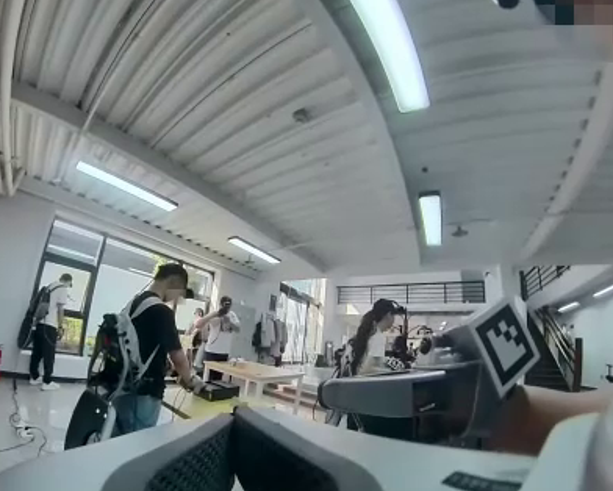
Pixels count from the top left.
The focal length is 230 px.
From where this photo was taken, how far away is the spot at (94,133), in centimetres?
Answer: 145
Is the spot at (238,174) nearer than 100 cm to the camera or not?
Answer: no
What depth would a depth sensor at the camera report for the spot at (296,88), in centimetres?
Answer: 163
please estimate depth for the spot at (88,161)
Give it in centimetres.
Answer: 154
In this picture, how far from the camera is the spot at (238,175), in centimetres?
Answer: 252
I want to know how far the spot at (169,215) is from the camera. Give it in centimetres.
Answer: 325
